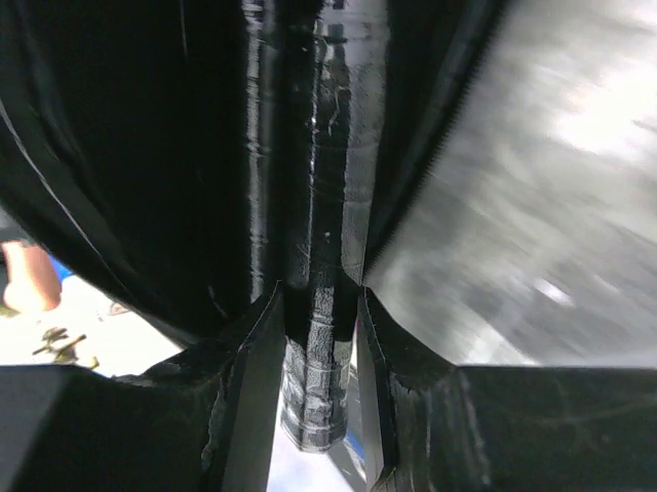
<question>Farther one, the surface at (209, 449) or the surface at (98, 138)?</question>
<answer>surface at (98, 138)</answer>
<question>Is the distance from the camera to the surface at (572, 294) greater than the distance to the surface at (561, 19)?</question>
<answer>Yes.</answer>
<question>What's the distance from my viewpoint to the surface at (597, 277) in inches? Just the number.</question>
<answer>4.4</answer>
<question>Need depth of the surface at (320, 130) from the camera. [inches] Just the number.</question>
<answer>4.4</answer>
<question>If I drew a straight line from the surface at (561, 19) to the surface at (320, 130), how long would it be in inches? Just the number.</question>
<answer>2.5</answer>
